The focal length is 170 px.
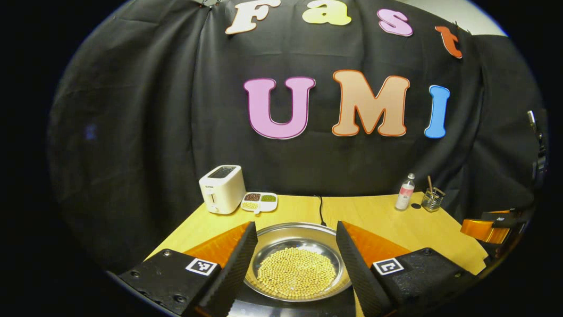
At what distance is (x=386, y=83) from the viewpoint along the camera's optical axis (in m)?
0.572

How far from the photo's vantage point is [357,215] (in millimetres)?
620

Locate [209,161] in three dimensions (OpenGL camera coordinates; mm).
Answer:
(-366, -23, -812)

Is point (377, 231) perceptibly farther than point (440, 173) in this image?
No

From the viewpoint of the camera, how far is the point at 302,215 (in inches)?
25.41

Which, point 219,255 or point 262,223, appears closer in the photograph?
point 219,255

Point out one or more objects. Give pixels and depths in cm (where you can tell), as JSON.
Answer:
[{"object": "white toaster", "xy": [222, 188], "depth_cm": 57.8}, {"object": "pot", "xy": [298, 266]}, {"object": "small divided dish", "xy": [260, 202], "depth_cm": 70.8}, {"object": "dark induction cooktop", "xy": [296, 313]}]

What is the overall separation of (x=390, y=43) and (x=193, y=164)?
1199 millimetres

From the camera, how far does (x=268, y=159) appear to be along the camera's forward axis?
769 mm

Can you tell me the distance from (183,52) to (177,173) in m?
0.701

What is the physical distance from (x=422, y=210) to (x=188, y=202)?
117.5 cm

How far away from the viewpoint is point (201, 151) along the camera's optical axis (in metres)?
0.800

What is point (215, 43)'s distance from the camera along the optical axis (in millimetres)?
636

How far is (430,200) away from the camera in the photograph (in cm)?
56.3

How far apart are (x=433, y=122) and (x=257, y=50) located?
3.151 feet

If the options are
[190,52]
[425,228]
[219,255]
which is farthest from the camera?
[190,52]

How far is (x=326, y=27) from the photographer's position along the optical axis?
52.5 centimetres

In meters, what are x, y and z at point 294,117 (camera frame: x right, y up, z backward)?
(0.052, 0.193, -0.689)
